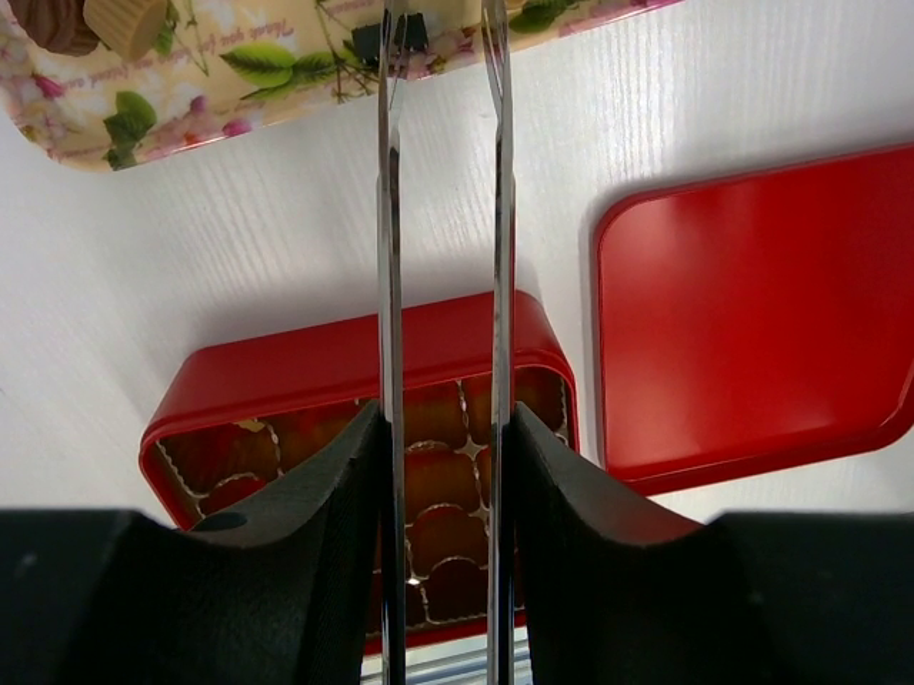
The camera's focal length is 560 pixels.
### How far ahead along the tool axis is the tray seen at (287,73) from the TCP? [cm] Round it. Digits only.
13

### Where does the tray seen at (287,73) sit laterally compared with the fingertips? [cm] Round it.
6 to the left

